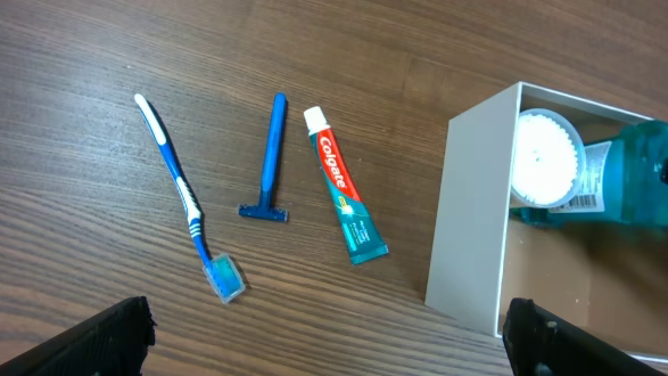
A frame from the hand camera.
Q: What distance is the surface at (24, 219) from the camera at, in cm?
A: 28.7 cm
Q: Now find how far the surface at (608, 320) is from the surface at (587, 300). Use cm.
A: 2.6 cm
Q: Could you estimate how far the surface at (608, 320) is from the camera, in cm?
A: 36.0 cm
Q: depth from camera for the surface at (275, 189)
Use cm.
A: 33.0 cm
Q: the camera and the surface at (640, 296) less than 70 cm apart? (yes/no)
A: yes
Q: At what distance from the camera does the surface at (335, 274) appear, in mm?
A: 333 mm
